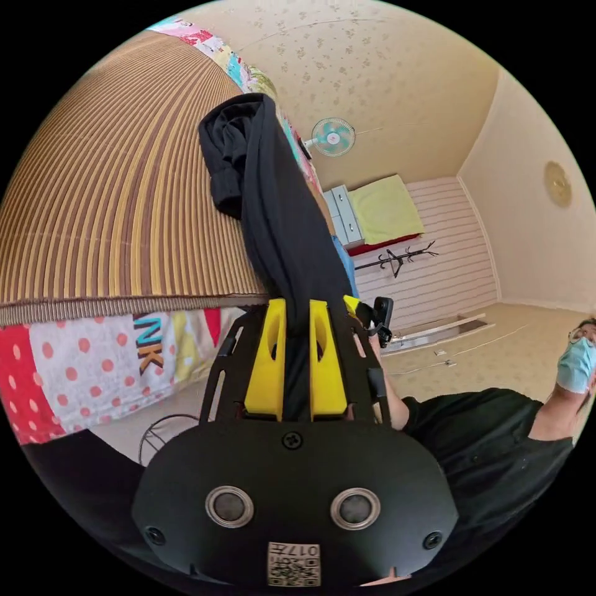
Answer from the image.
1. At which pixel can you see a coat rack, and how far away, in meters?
x=397, y=258, 2.46 m
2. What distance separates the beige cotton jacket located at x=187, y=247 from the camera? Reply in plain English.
I don't see the beige cotton jacket anywhere in the frame.
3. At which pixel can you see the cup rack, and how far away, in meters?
This photo doesn't show any cup rack.
